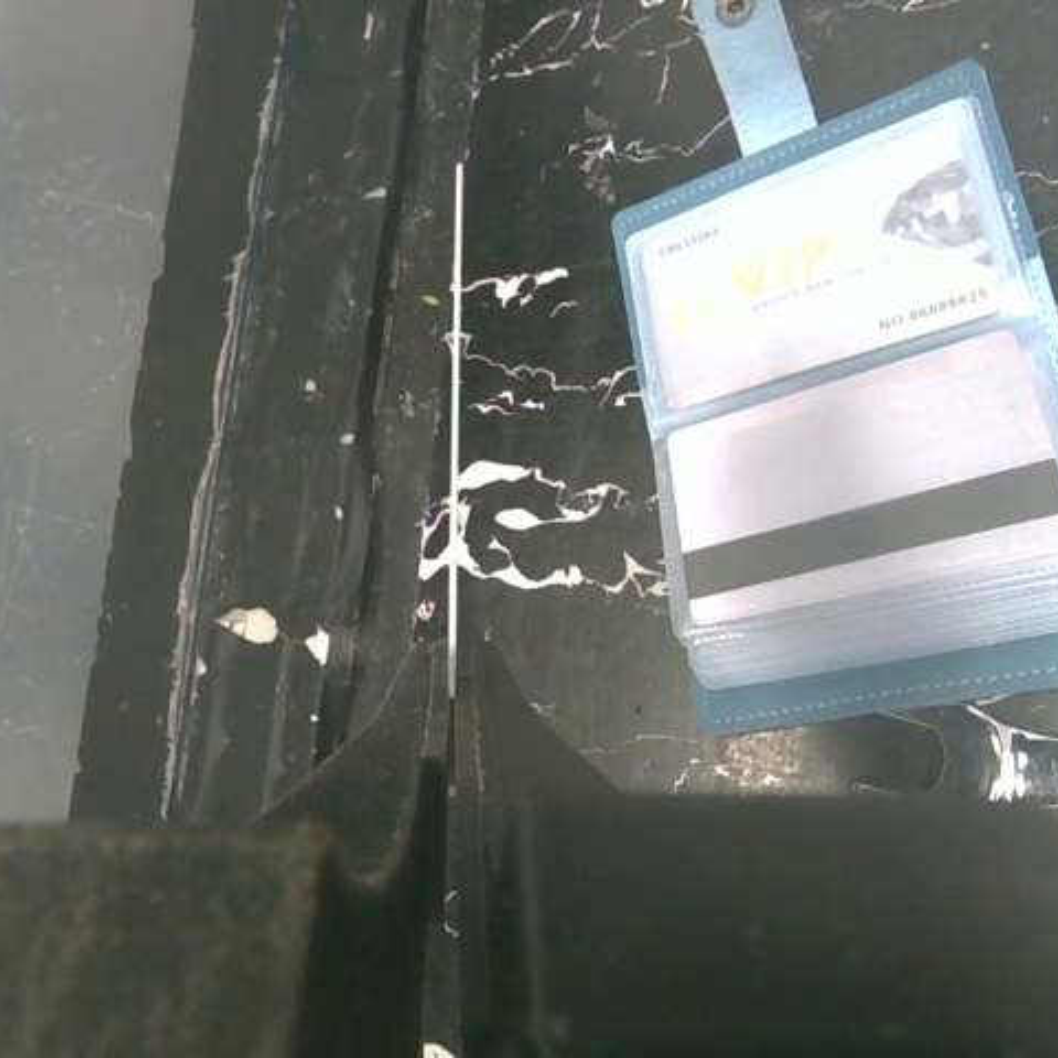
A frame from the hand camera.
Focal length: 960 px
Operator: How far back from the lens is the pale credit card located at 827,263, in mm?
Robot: Looks like 249 mm.
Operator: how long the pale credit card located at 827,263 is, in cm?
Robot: I'd say 8.7 cm.
